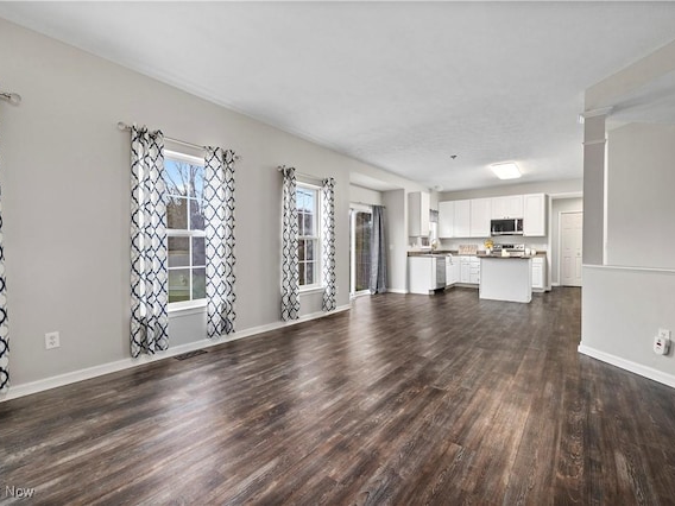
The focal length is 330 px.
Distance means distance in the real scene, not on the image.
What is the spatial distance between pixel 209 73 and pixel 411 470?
12.1 feet

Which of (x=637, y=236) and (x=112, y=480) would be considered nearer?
(x=112, y=480)

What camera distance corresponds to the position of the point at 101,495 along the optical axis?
1.54m

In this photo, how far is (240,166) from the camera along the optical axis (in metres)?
4.17

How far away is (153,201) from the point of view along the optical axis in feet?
10.7

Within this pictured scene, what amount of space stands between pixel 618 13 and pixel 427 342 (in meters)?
3.33

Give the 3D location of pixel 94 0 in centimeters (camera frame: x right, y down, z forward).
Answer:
(-169, -176, 234)

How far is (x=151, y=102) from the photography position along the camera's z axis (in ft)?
11.0

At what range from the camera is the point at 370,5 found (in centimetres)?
230

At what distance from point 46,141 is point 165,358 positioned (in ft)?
7.14

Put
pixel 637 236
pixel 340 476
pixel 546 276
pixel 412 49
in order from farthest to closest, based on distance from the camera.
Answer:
pixel 546 276 > pixel 637 236 > pixel 412 49 > pixel 340 476

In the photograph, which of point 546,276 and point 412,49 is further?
point 546,276

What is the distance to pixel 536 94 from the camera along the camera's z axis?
3.58 meters

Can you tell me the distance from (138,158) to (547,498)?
389 centimetres

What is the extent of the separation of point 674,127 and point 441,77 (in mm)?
3092

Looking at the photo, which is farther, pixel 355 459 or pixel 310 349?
pixel 310 349

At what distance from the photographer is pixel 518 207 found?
27.1ft

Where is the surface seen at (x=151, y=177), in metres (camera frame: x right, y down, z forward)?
(-1.80, -0.73, 3.24)

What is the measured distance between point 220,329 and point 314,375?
1515mm

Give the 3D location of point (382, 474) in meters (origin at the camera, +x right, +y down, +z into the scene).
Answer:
(0.23, 1.11, 1.64)

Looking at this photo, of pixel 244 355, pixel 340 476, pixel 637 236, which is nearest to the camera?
pixel 340 476

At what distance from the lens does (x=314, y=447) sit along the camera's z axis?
6.15 ft

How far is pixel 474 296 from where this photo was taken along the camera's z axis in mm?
7411
